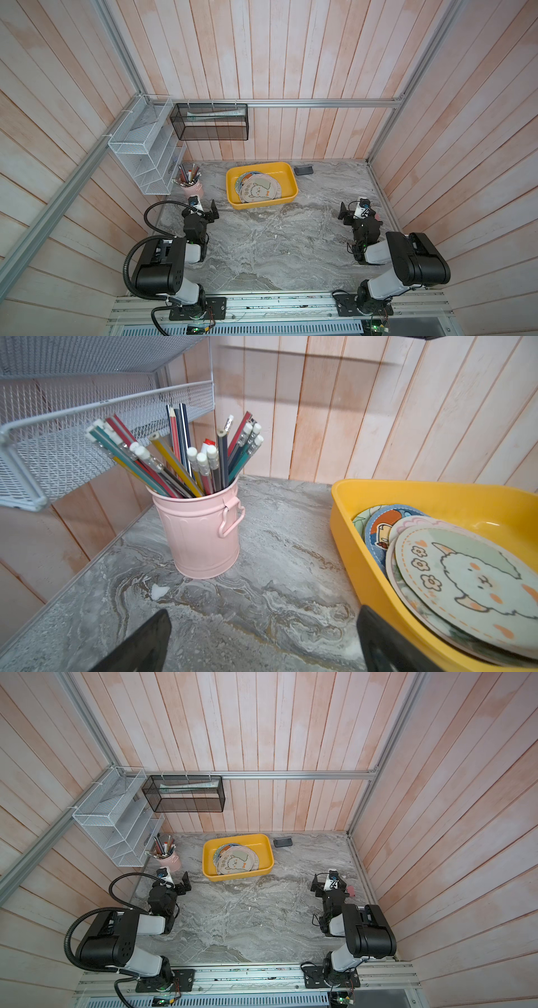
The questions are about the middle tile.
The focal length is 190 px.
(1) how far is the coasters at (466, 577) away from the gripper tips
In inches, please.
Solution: That's about 10.6 inches.
